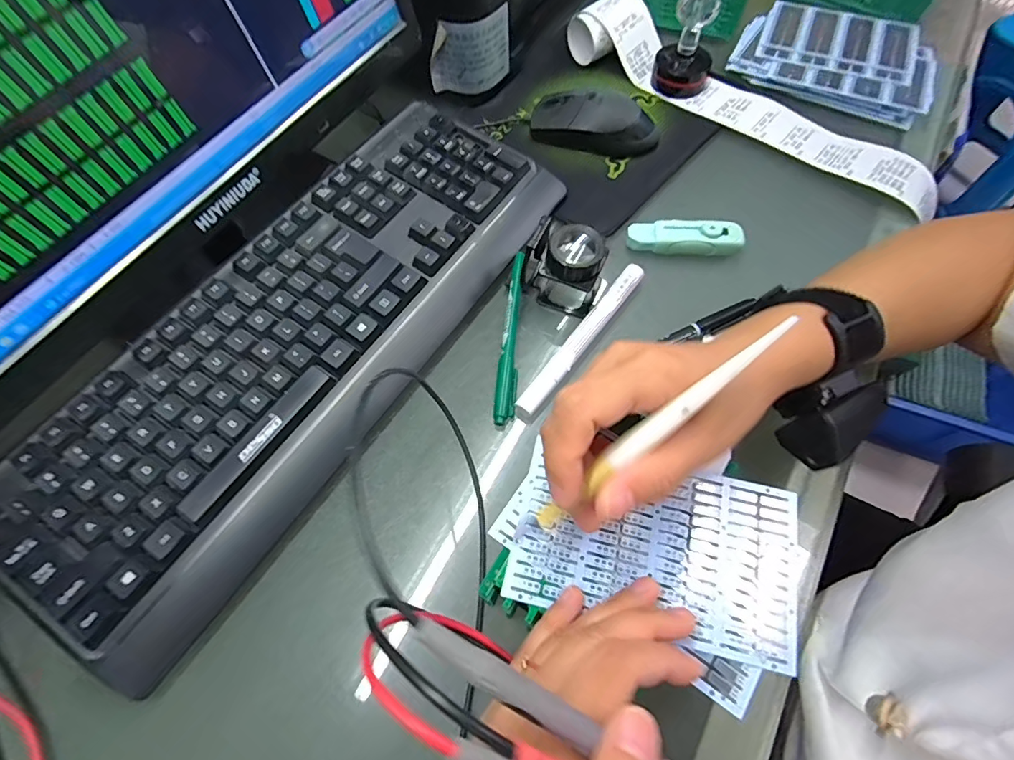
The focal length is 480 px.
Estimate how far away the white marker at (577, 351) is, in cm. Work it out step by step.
Edges: (640, 266), (518, 418)
True size parallel to the image plane ≈ 13.9 cm
Size in pixels = √((640 - 518)² + (418 - 266)²) = 195 px
Distance from the camera = focal length · true size / size in pixels = 480 · 13.9 / 195 = 34.2 cm
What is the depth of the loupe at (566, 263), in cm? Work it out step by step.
Edges: (573, 223), (573, 316)
True size parallel to the image plane ≈ 6.7 cm
Size in pixels = 316 - 223 = 93 px
Distance from the camera = focal length · true size / size in pixels = 480 · 6.7 / 93 = 34.6 cm
